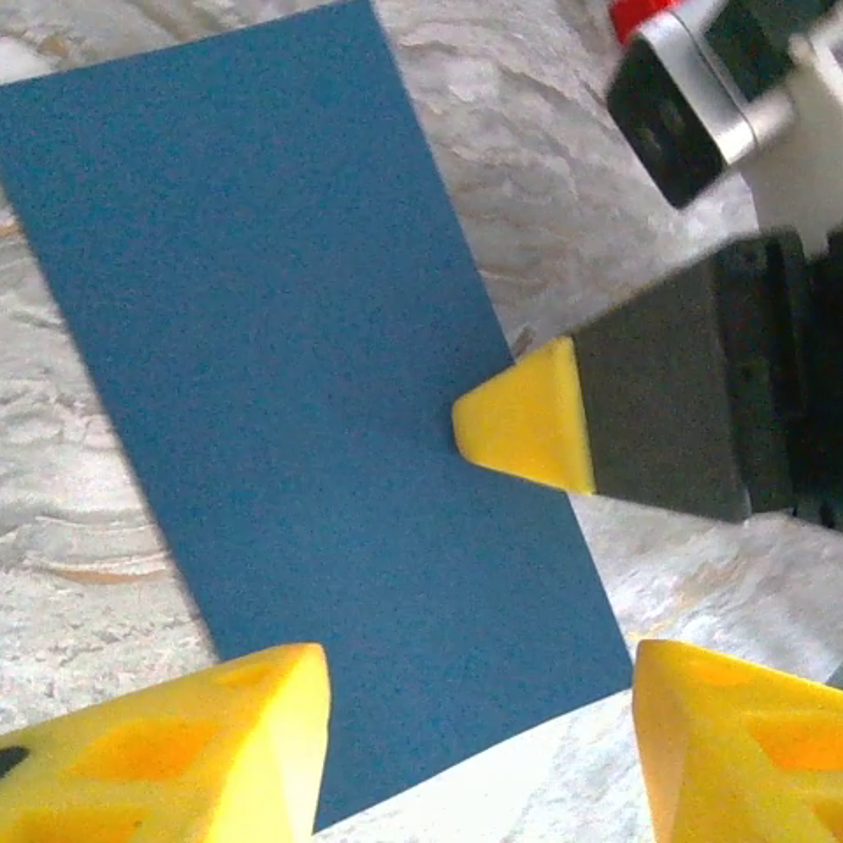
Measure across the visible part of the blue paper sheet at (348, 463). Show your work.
Physical span ≈ 19.2 cm
Edge pixels: (167, 50), (475, 751)
Span in the image = √((475 − 167)² + (751 − 50)²) = 766 px
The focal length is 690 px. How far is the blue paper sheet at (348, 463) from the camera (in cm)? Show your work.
Depth = focal length × physical span ÷ span in the image = 690 × 19.2 ÷ 766 = 17.3 cm
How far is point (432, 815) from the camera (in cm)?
19.7
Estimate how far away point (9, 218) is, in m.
0.150
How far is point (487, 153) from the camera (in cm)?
23.1
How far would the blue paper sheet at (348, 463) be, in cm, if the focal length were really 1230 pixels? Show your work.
Depth = focal length × physical span ÷ span in the image = 1230 × 19.2 ÷ 766 = 30.8 cm
